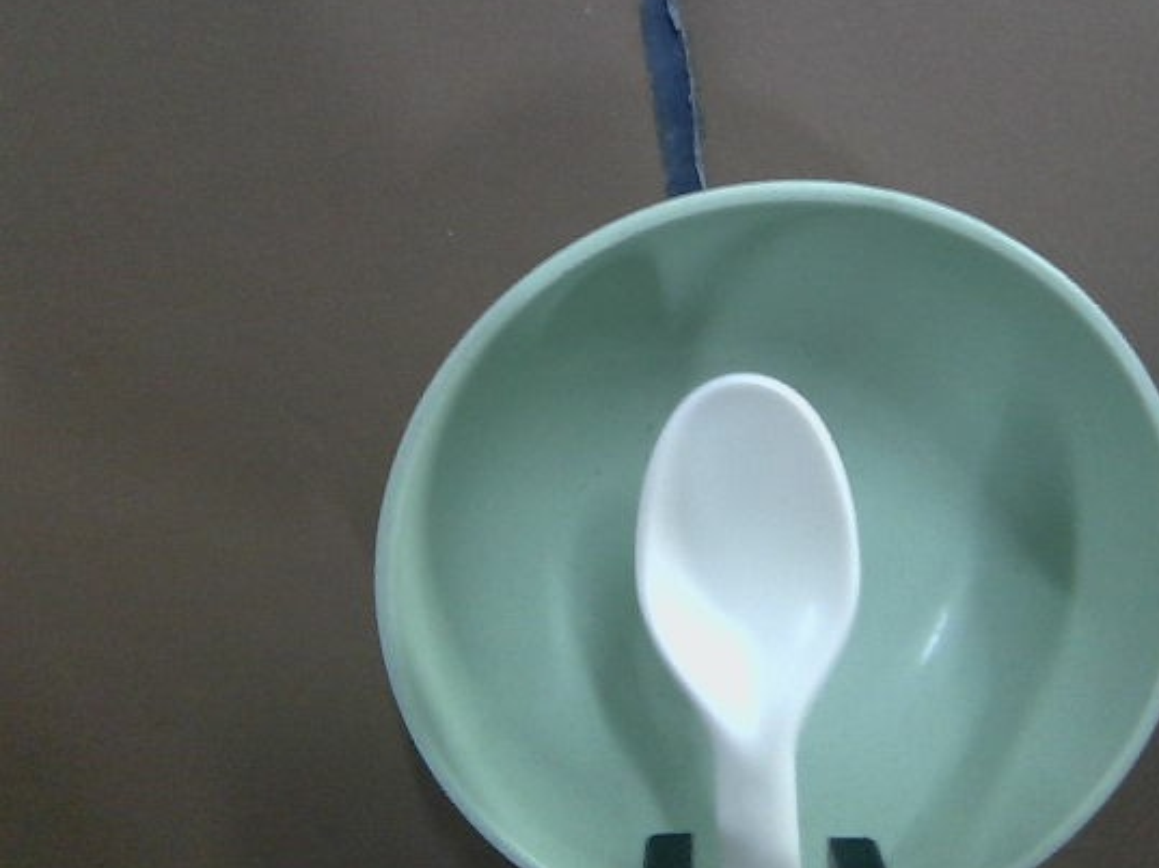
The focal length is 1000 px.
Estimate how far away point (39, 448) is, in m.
0.218
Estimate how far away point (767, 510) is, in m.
0.183
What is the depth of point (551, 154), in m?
0.206
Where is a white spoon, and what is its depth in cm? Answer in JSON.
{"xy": [743, 549], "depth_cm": 18.1}
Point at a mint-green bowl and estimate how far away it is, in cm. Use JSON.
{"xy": [1015, 482], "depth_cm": 19.7}
